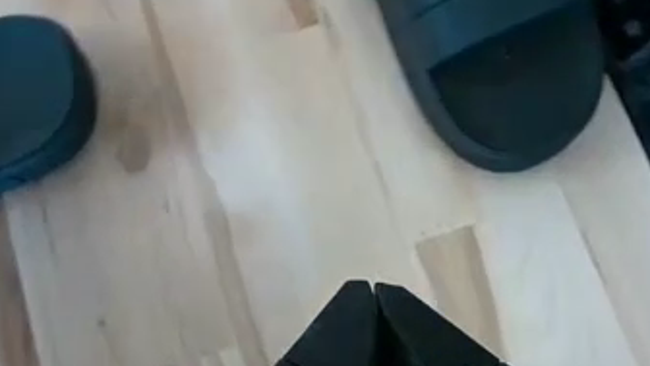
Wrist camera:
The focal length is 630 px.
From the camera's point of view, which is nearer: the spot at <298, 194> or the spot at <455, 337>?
spot at <455, 337>
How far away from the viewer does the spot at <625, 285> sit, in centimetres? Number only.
30.3
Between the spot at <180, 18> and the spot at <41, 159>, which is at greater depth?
spot at <180, 18>
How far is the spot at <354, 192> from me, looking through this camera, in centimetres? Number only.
30.9
